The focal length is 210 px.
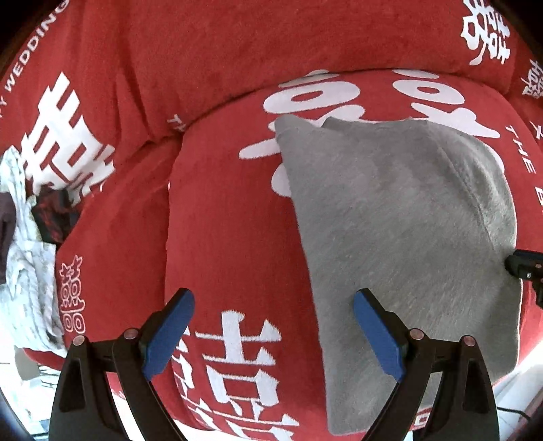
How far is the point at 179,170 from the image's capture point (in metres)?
0.289

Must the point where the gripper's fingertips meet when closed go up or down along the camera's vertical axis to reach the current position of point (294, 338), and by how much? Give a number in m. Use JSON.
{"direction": "down", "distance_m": 0.059}

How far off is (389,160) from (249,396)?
256 mm

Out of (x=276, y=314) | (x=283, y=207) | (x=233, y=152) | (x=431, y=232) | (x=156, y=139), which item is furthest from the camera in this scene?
(x=156, y=139)

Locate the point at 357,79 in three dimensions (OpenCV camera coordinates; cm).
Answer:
(12.7, -22.5, 23.4)

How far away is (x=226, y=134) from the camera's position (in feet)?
0.875

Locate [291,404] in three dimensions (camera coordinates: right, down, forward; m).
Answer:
(0.018, 0.171, 0.154)

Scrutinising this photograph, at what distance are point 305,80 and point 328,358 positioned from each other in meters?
0.348

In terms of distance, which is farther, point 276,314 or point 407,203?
point 276,314

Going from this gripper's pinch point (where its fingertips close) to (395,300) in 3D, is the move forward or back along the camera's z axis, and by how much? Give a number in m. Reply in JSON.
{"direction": "back", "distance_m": 0.022}

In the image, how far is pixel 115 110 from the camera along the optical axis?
23.0 centimetres

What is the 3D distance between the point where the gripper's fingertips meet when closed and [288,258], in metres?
0.059

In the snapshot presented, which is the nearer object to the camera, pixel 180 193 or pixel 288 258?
pixel 288 258

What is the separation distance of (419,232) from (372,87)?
23.5cm

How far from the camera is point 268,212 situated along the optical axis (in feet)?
0.679

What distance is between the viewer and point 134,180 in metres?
0.306

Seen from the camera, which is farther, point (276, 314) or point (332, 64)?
point (332, 64)

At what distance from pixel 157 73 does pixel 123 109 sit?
9.2 cm

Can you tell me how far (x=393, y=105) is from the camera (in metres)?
0.203

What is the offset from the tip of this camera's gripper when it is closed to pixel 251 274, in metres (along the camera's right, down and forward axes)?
(-0.020, 0.007, 0.064)

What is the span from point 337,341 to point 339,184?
4.18 inches

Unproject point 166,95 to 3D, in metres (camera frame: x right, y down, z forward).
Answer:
(-0.157, -0.201, 0.234)

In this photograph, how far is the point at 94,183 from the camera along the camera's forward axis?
1.102 feet

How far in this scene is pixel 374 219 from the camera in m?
0.126

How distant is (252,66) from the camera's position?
0.214m

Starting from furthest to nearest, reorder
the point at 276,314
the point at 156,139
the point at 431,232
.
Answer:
the point at 156,139
the point at 276,314
the point at 431,232

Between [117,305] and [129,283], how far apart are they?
0.155 ft
